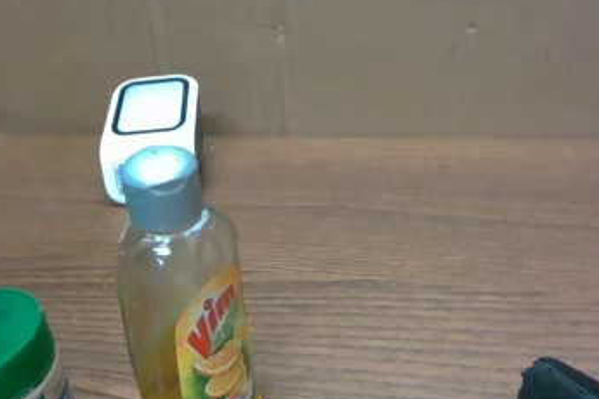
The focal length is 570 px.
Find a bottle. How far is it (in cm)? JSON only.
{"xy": [184, 321], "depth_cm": 22.8}
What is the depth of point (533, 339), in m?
0.332
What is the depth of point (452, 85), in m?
0.572
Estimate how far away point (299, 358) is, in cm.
33.9
